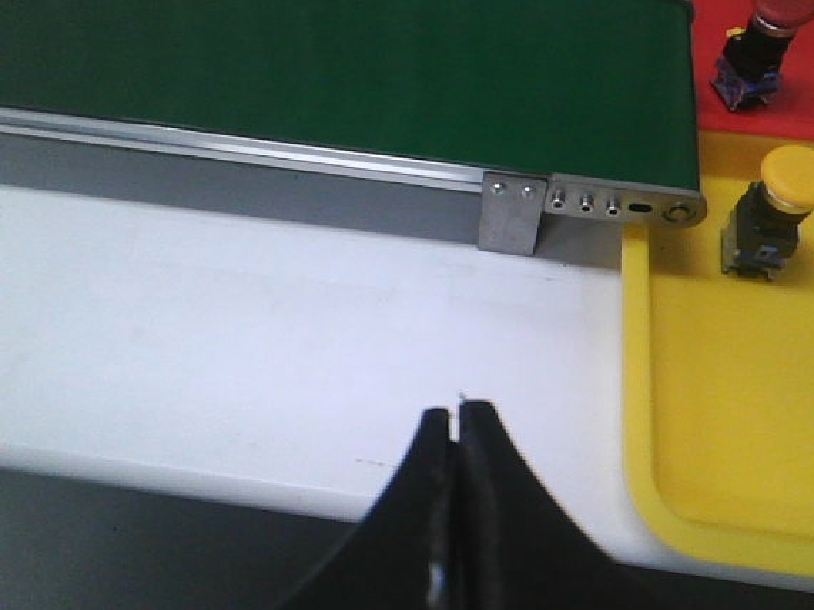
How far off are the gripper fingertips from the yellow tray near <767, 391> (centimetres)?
29.7 cm
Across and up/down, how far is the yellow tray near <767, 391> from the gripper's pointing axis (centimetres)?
right 15.8 cm and down 11.6 cm
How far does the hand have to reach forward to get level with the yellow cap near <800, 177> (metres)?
0.242 m
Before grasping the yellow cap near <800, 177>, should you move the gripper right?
yes
